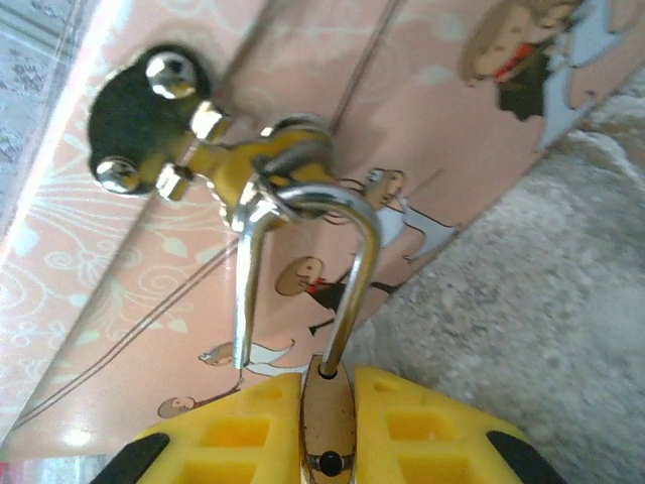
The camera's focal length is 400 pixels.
How far back from the lens is point (147, 218), in cm? No need to be exact. Spell it out.
Answer:
Six centimetres
In three-dimensional space, how far apart are point (147, 218) and point (532, 54), in cm? No need to be exact. Spell it out.
Answer:
Seven centimetres
What distance separates point (263, 308) from the camera, in cm? No need to be exact. Spell it out.
Answer:
Nine centimetres
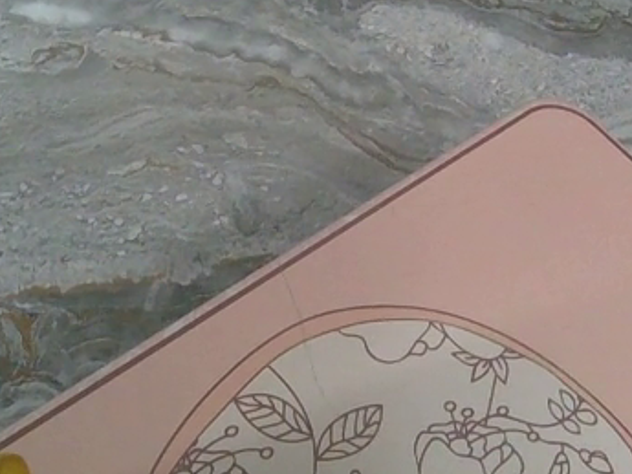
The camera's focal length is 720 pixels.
How far back from the lens is point (609, 68), in cm? No need to be exact. Spell it out.
Answer:
Thirty-five centimetres
In three-dimensional space, how far apart are point (605, 456) and point (424, 185), in cm? No need to be exact. Spell it out.
Answer:
Eight centimetres
What distance separates point (605, 456) from the camera, in cm? No need to be exact. Spell it out.
Answer:
Sixteen centimetres
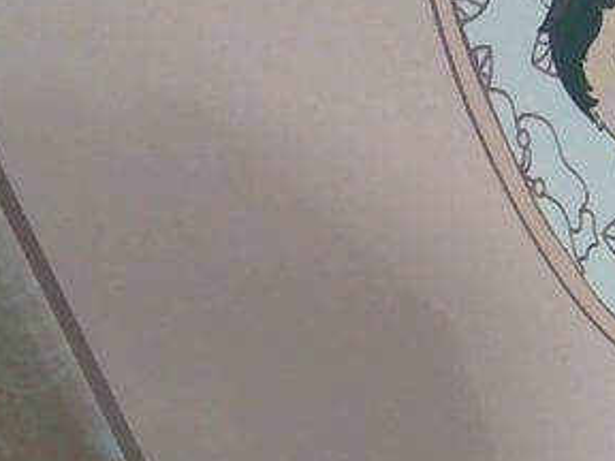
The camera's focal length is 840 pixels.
How far back from the lens is point (314, 101), in cm? No need to be exact. Spell it out.
Answer:
Nine centimetres
In three-dimensional space, how far apart are point (214, 444) and point (472, 237), in cm? No need to be exact. Spell it out.
Answer:
Four centimetres
What distance separates point (214, 444) from the camera, in cm? No need to be exact. Spell it out.
Answer:
Seven centimetres
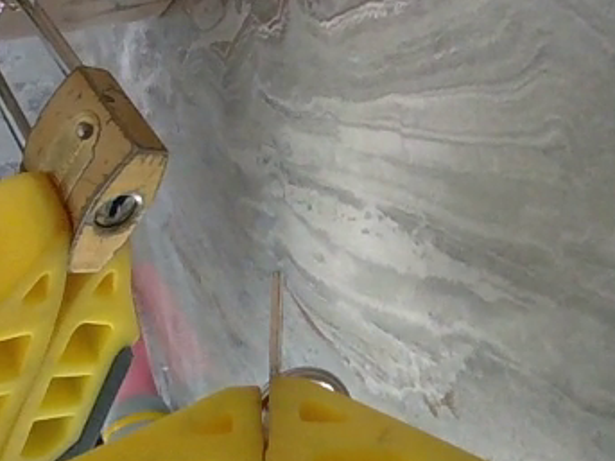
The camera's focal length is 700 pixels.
How far back from the lens is point (486, 51), in cm? No need to be exact. Spell it out.
Answer:
Nine centimetres
In three-dimensional space, how far apart are point (45, 334) and point (486, 51), in cm? No need to be exact. Spell it out.
Answer:
Eight centimetres
What distance separates point (407, 60) from the camera, in cm? No need to be exact. Spell it out.
Answer:
Eleven centimetres
